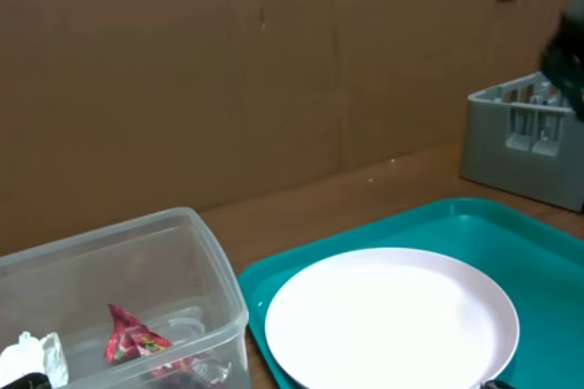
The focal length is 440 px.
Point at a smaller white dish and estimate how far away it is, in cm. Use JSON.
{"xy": [392, 322], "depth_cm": 35.0}
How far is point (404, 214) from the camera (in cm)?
48.0
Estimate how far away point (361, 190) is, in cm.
60.2
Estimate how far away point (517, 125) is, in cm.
51.4
